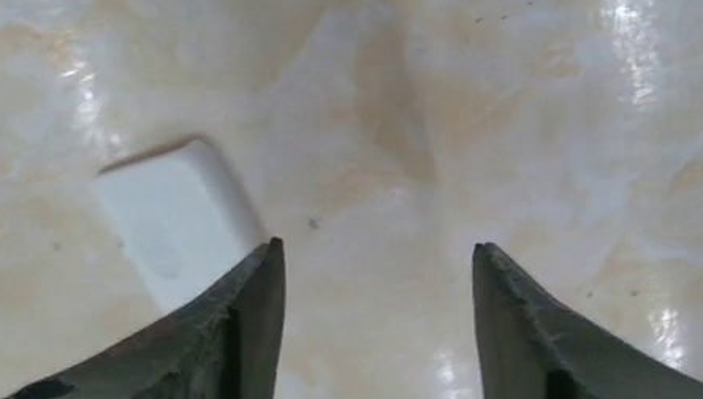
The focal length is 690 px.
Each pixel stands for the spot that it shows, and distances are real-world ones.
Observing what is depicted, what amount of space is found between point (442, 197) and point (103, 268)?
0.10 metres

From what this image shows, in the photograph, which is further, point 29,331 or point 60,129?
point 29,331

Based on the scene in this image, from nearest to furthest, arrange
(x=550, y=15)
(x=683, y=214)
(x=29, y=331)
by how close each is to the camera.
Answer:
(x=550, y=15)
(x=683, y=214)
(x=29, y=331)

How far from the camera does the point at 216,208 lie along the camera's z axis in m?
0.19

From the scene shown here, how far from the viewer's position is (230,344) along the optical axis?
0.10 m

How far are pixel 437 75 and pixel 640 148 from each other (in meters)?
0.06

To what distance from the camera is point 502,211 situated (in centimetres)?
18.5

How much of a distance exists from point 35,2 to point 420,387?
15.2 centimetres

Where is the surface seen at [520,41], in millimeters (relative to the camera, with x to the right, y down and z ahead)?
(41, -39, 163)

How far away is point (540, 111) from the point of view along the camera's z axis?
171 millimetres

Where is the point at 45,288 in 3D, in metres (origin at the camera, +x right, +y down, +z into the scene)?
(-0.090, 0.026, 0.208)

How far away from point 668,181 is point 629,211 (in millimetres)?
13

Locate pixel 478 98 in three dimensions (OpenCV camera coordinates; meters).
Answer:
(0.032, -0.026, 0.171)

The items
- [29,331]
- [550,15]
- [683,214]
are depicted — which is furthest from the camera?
[29,331]

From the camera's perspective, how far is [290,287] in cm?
20.1

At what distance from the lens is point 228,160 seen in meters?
0.18

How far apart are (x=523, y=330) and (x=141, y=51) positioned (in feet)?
0.40

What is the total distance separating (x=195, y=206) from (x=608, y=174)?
11.2 cm

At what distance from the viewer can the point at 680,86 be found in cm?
16.5

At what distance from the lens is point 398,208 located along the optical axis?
0.19 m

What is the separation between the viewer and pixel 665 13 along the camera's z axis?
0.16 meters

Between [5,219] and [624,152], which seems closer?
[624,152]

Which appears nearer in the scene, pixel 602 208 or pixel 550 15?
pixel 550 15
